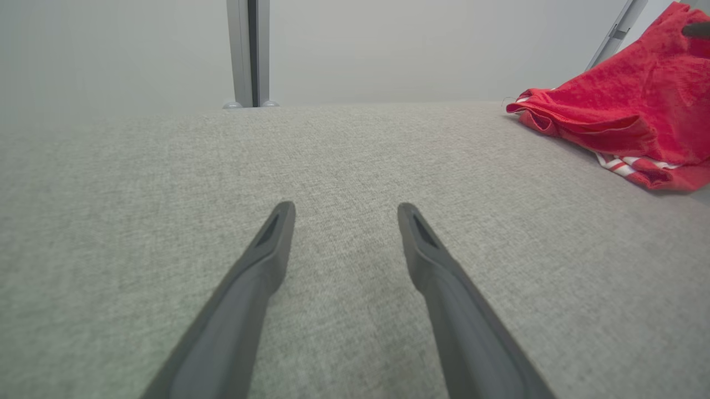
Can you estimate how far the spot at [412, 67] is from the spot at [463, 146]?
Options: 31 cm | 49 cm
49 cm

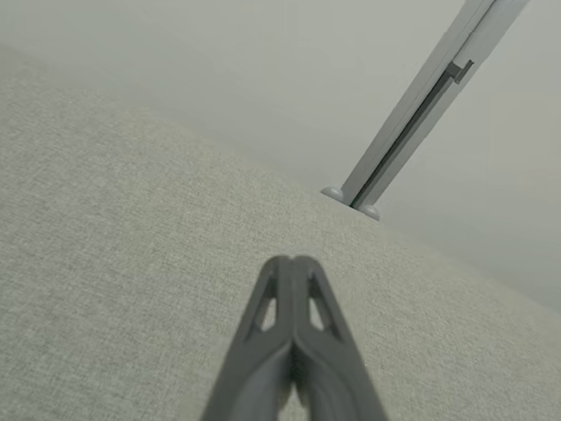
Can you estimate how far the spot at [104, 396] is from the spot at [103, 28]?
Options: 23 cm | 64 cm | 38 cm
64 cm

